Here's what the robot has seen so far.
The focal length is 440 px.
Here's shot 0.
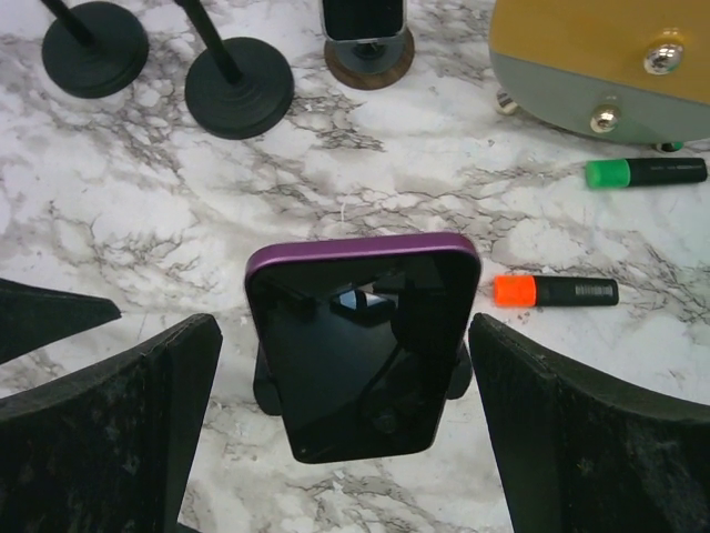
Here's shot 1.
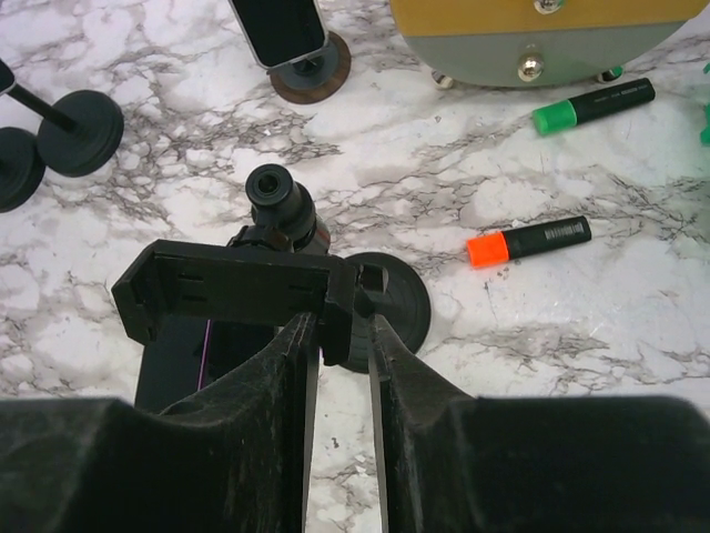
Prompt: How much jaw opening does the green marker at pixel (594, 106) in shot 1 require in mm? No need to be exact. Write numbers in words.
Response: twenty-five millimetres

